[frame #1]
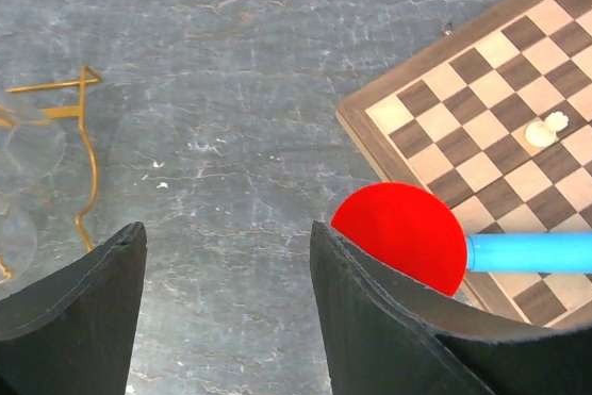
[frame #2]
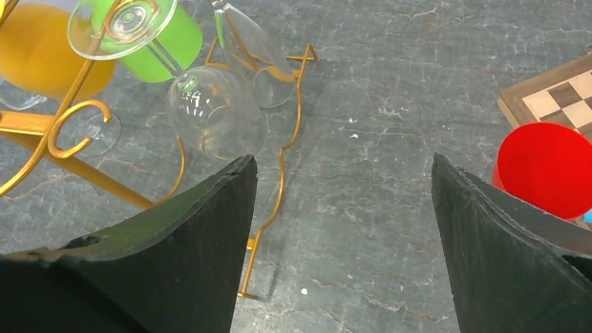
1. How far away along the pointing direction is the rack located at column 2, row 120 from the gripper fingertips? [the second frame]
6 centimeters.
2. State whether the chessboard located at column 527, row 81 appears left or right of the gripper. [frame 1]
Right.
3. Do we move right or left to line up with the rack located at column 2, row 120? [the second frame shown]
Left.
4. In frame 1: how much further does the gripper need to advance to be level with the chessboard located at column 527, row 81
26 centimeters.
